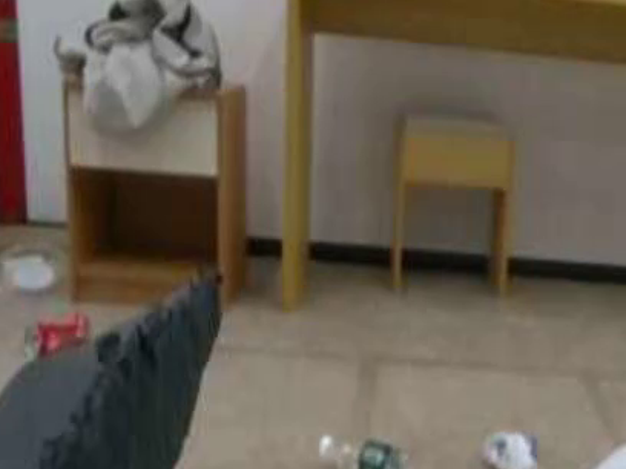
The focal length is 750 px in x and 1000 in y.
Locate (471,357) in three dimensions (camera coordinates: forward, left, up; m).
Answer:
(1.810, -0.397, -0.229)

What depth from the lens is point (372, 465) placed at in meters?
1.26

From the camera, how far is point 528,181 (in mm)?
2413

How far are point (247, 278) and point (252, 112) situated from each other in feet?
1.46

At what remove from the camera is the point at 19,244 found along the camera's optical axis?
2.36m

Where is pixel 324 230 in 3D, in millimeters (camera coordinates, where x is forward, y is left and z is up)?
(2538, -52, 9)

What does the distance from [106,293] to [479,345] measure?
0.97 meters

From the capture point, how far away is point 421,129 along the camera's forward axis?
217.6 centimetres

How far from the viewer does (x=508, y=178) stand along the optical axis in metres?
2.16

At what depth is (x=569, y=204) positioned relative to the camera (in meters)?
2.40

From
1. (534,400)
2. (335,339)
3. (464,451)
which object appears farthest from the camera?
(335,339)

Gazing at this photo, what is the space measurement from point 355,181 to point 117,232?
732mm

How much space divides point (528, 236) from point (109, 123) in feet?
4.29

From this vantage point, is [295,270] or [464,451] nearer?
[464,451]

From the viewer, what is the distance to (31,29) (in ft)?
8.49

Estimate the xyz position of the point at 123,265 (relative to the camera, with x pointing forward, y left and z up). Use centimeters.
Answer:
(209.2, 47.6, -6.6)

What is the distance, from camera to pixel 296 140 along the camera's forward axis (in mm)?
2043

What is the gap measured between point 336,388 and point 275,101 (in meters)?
1.04

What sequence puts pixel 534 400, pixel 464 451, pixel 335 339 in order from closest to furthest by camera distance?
1. pixel 464 451
2. pixel 534 400
3. pixel 335 339

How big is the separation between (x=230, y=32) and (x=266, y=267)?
57.2cm

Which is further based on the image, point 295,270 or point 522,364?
point 295,270

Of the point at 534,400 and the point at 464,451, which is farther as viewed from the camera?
the point at 534,400

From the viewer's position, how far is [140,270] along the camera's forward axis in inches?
81.20
